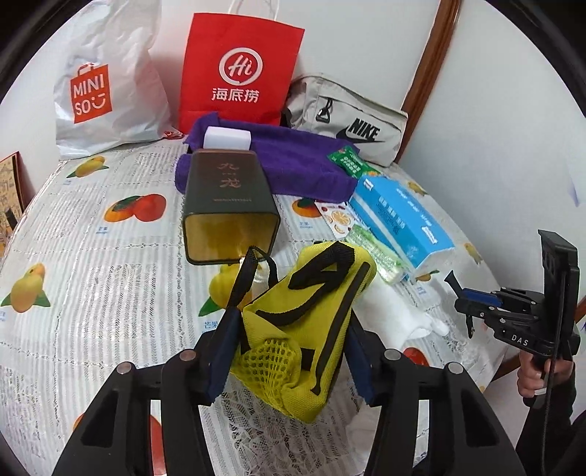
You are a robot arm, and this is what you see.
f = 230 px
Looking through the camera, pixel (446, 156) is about 559 mm away.
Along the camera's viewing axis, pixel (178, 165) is 239 mm out.
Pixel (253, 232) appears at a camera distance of 188 mm.
